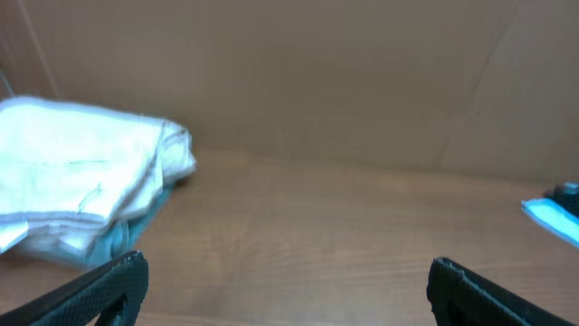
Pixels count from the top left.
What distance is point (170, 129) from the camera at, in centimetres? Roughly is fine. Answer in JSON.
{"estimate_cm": 52}
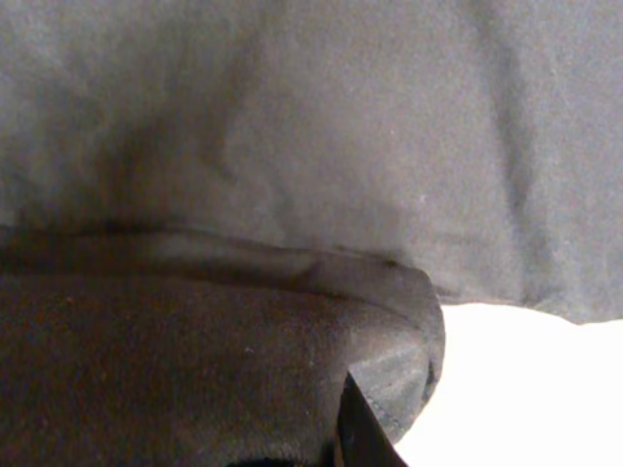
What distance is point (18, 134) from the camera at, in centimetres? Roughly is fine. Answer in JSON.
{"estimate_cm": 15}
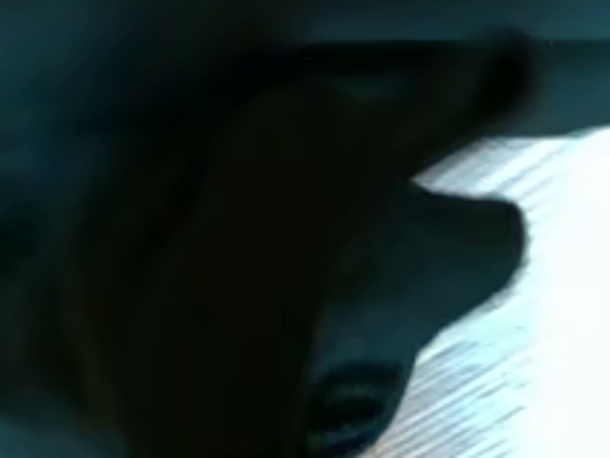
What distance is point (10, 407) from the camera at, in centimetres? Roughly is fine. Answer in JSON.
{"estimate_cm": 23}
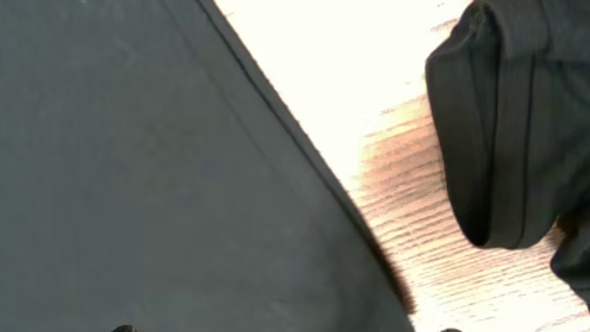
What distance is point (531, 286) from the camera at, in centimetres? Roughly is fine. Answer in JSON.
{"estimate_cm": 23}
